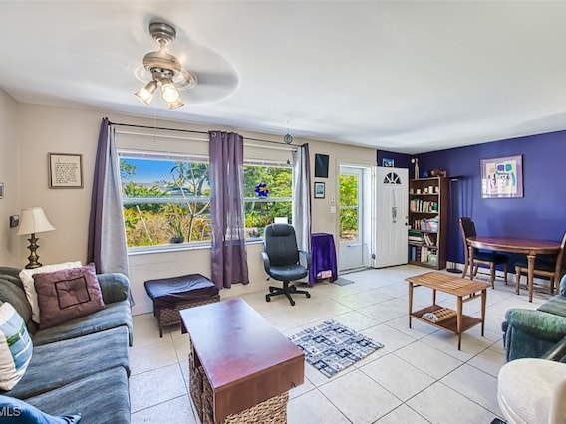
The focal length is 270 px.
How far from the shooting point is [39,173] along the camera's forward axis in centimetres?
266

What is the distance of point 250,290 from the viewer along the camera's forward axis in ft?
12.7

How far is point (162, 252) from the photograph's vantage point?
329 cm

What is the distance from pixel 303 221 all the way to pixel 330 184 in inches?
36.4

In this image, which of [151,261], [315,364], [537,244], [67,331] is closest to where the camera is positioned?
[67,331]

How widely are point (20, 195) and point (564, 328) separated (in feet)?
14.8

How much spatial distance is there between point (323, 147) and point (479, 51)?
2.81 metres

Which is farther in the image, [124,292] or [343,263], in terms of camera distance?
[343,263]

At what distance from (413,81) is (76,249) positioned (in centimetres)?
372

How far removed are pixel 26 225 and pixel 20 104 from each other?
4.17 feet

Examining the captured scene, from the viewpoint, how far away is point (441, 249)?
527 centimetres

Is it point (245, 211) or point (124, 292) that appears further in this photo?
point (245, 211)

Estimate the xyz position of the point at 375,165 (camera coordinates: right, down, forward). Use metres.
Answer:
(1.79, -0.91, 5.36)

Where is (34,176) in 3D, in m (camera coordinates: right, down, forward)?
(-2.55, -0.36, 2.64)

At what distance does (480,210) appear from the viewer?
4971mm

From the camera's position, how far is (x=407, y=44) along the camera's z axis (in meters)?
1.77

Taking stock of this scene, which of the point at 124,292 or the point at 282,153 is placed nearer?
the point at 124,292

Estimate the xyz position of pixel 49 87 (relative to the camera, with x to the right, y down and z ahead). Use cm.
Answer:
(-204, -109, 225)

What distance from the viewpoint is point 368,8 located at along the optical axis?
1.44 metres

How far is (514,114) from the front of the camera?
10.8 ft

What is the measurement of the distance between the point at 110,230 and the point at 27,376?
70.0 inches

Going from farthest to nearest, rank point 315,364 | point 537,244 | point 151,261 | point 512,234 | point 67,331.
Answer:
1. point 512,234
2. point 537,244
3. point 151,261
4. point 315,364
5. point 67,331

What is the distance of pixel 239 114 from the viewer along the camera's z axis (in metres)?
3.13
